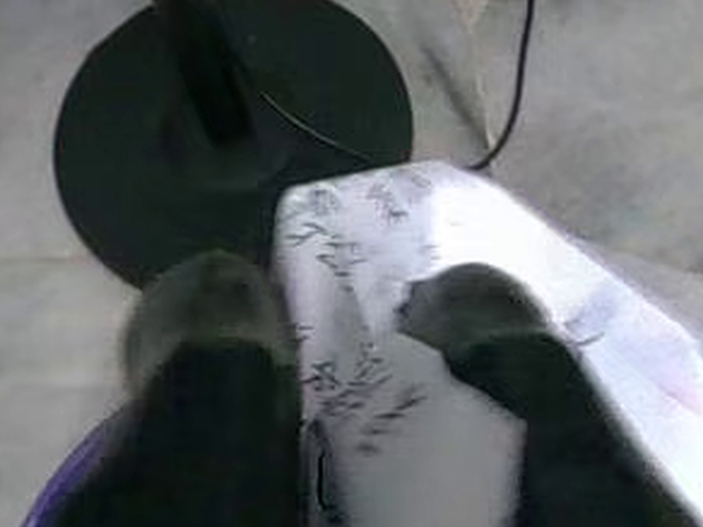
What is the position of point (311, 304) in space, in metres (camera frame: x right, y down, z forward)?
(-0.004, 0.004, 0.097)

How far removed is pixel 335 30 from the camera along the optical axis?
2.575 ft

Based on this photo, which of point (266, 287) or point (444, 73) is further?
point (444, 73)

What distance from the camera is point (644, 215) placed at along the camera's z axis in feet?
2.411

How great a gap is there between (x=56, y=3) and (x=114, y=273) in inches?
10.46

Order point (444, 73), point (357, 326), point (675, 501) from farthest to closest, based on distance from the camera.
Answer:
point (444, 73), point (357, 326), point (675, 501)

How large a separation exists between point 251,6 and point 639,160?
1.080 feet

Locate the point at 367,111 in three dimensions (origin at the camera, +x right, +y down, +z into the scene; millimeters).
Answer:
(11, -117, 759)

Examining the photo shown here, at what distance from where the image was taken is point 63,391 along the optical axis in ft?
2.344

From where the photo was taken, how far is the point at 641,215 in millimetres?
735

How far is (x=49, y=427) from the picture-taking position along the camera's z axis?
705 mm

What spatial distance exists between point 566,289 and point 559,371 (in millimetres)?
37

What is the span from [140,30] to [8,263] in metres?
0.223

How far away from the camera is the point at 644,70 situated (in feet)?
2.541

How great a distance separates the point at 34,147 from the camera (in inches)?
31.02

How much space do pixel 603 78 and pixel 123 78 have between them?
381 mm

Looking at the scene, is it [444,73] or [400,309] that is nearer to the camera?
[400,309]

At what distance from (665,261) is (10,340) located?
1.609 ft

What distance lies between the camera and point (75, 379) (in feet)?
2.353

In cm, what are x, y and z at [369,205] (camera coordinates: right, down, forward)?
(0.2, -0.6, 11.0)

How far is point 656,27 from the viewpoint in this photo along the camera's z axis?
78.7 cm

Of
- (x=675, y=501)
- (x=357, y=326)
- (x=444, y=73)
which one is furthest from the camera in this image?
(x=444, y=73)
